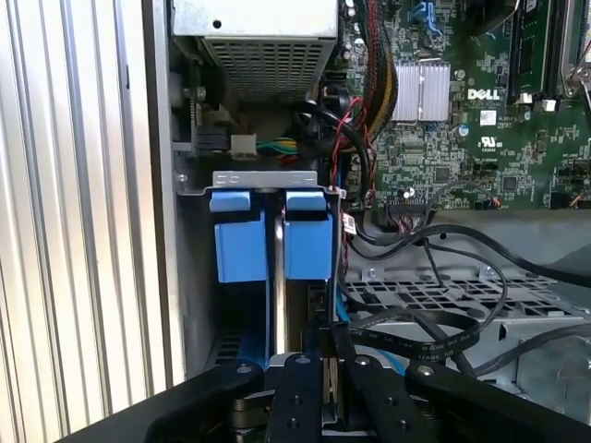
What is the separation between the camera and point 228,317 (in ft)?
0.902

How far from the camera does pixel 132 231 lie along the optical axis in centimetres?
30.9

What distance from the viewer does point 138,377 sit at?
1.060 ft

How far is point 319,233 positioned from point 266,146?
3.22 inches

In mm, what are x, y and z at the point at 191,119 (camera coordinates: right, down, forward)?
(-46, -48, 163)

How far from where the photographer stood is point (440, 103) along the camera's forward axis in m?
0.285

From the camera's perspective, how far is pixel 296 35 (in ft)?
0.455

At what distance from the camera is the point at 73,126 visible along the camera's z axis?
0.964ft

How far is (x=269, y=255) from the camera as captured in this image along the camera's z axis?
166mm

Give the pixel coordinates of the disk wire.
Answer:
(434,343)

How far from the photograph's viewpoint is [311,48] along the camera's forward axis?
0.492 feet

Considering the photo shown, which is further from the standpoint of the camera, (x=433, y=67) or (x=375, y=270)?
(x=375, y=270)

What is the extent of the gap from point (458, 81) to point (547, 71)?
67 millimetres

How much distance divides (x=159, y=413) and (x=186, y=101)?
0.129 m

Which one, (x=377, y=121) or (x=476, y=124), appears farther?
(x=476, y=124)

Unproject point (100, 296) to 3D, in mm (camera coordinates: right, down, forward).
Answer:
(-168, 61, 313)

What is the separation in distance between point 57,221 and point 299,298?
24.2cm
